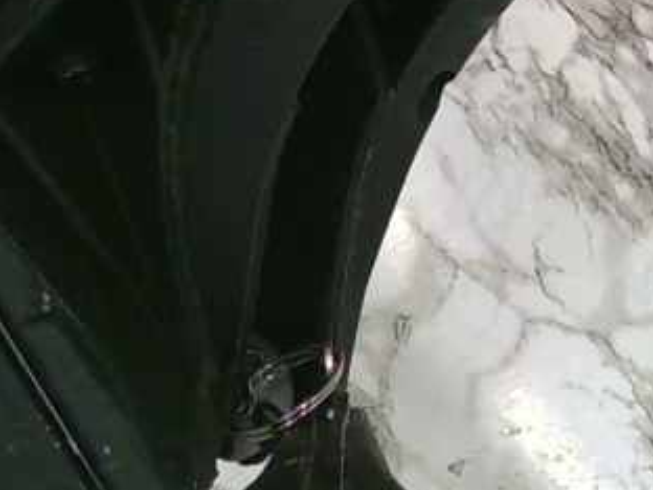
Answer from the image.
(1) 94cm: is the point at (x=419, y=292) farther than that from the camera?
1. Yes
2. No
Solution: 2
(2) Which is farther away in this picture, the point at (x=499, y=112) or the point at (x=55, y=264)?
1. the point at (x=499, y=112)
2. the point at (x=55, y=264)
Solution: 1
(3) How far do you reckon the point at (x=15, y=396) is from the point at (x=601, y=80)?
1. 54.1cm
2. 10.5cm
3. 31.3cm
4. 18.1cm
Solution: 3
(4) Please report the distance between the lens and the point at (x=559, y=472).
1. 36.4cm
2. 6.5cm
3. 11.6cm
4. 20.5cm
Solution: 1
